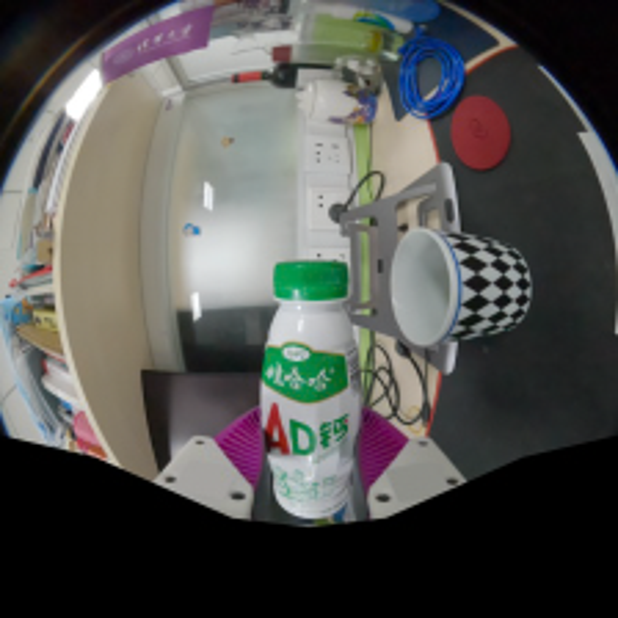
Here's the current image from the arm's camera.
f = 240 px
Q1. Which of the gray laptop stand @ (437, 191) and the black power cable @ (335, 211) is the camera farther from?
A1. The black power cable.

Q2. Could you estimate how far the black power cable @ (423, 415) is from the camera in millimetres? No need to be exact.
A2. 280 millimetres.

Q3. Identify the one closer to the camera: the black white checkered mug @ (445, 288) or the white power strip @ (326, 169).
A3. The black white checkered mug.

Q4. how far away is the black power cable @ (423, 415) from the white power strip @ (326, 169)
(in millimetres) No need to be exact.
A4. 444 millimetres.

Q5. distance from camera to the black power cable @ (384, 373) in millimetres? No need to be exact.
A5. 425 millimetres.

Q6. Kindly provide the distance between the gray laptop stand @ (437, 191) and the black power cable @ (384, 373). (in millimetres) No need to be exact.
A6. 326 millimetres.

